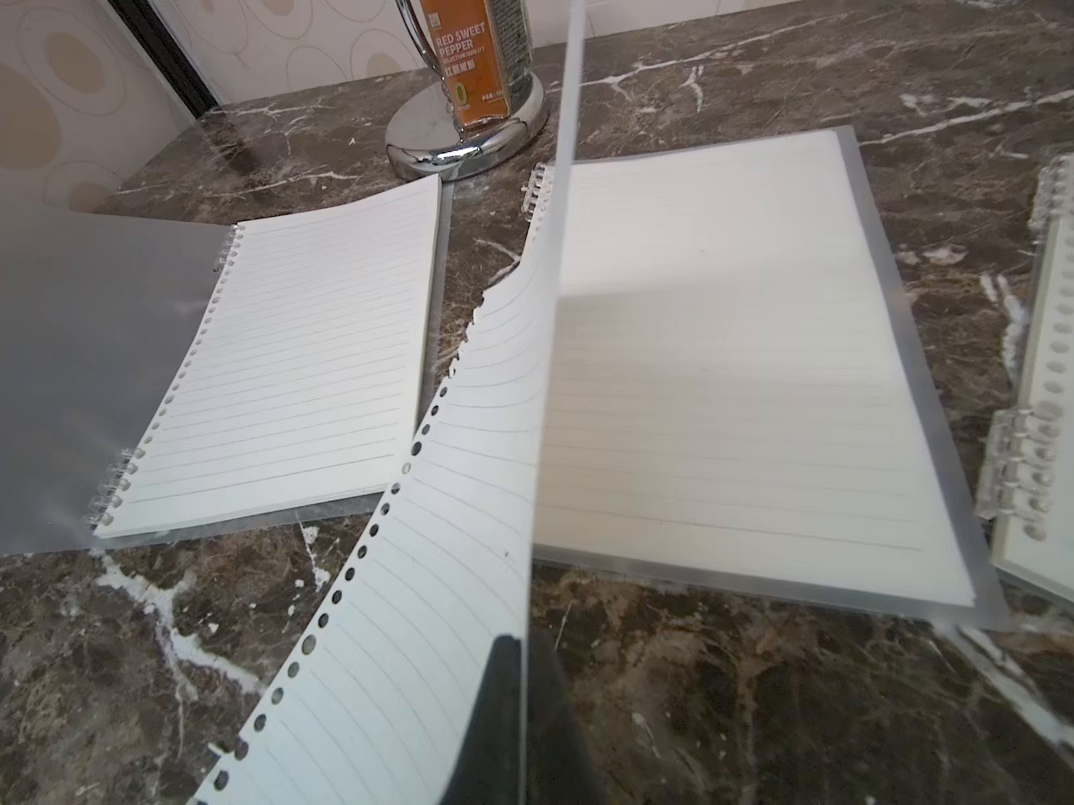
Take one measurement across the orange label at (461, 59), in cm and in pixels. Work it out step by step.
Physical size ≈ 4.0 cm
Endpoints: (440, 65), (496, 51)
Size in pixels = √((496 − 440)² + (65 − 51)²) = 58 px
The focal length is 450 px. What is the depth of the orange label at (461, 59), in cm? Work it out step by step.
Distance = focal length × physical size / size in pixels = 450 × 4.0 / 58 = 31.0 cm
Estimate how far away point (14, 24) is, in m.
0.51
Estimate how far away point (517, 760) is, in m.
0.06
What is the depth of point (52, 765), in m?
0.18
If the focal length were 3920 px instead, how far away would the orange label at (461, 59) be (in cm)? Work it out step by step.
Distance = focal length × physical size / size in pixels = 3920 × 4.0 / 58 = 270.3 cm
